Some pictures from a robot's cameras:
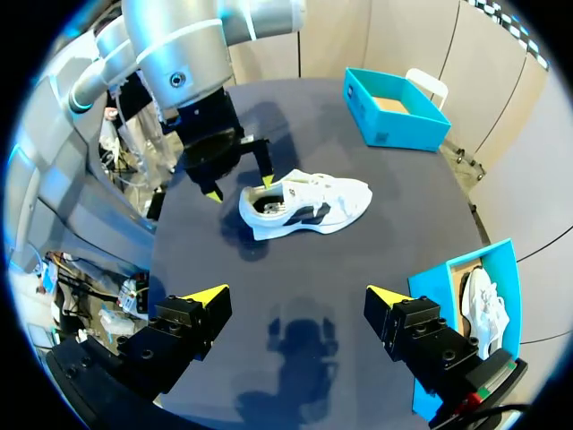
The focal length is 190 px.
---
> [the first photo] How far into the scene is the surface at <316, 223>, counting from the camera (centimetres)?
about 39.0cm
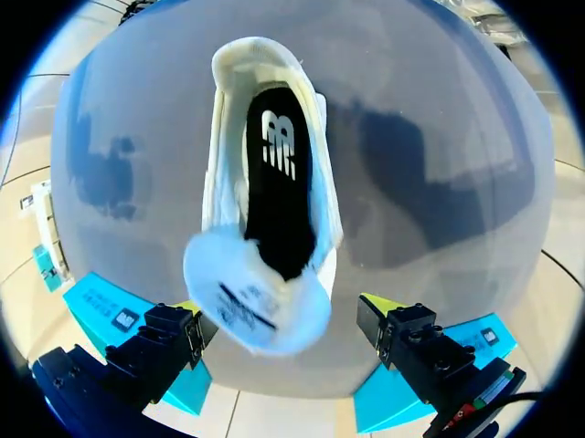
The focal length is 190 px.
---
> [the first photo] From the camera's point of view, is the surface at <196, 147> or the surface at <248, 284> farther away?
the surface at <248, 284>
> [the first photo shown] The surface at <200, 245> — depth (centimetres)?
about 41.0cm
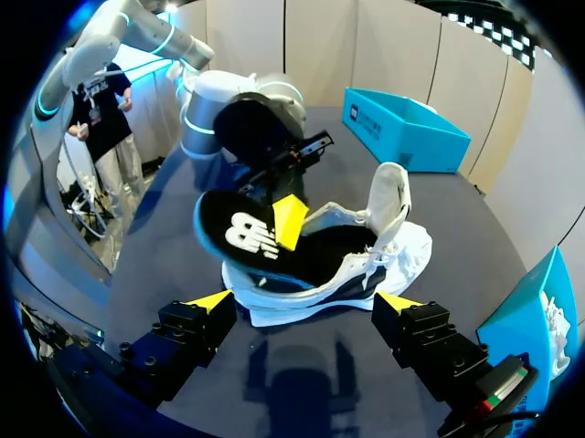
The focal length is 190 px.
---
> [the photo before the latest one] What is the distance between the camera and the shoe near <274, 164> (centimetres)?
about 16.0cm
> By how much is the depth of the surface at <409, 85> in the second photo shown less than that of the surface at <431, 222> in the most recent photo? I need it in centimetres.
18.7cm
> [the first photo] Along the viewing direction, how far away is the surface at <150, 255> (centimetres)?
about 68.5cm
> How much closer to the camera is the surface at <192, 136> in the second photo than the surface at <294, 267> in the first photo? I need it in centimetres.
19.5cm
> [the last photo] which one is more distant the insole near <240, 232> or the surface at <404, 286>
the surface at <404, 286>
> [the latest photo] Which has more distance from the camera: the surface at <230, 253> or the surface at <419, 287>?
the surface at <419, 287>
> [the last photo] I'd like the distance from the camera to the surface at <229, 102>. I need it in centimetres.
about 15.0cm
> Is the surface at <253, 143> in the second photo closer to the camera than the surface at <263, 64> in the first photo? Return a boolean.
true
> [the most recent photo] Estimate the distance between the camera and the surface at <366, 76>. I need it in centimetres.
about 134.7cm
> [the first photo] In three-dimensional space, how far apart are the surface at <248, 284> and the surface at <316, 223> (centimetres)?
about 19.3cm
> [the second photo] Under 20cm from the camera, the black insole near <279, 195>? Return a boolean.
true
